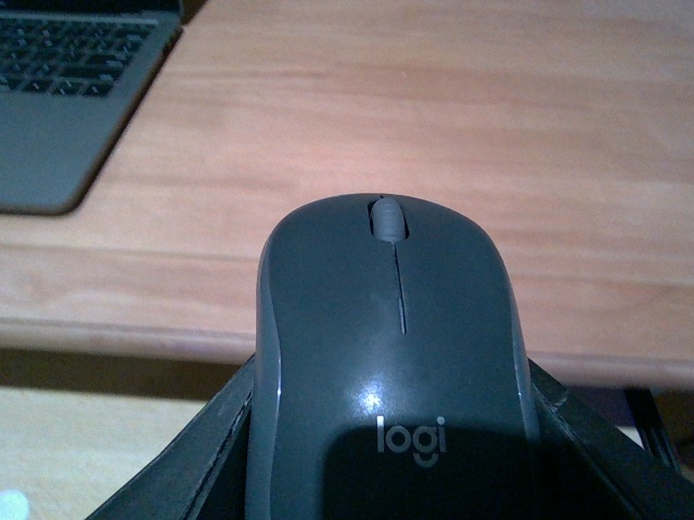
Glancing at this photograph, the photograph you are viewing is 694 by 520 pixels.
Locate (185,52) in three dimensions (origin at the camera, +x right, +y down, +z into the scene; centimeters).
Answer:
(-12.1, -15.9, 32.0)

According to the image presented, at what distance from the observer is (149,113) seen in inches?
10.66

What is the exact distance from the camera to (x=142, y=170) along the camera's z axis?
23.7 cm

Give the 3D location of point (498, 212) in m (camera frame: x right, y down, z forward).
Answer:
(0.079, -0.028, 0.227)

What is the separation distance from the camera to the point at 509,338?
3.26 inches

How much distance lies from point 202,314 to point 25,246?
3.82 inches

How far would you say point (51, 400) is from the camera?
235 millimetres

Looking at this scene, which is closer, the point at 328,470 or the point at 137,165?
the point at 328,470

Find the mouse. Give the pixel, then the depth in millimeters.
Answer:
(392,356), 75 millimeters

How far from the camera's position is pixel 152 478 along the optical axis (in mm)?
62

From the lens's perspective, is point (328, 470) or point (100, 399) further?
point (100, 399)

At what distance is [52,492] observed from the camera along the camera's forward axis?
0.21 m

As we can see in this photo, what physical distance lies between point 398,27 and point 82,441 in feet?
1.21

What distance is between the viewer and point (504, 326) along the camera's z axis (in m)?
0.08

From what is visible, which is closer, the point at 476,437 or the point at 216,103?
the point at 476,437

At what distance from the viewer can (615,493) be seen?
0.06 metres

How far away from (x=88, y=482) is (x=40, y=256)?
4.46 inches

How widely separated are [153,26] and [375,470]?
36.5cm
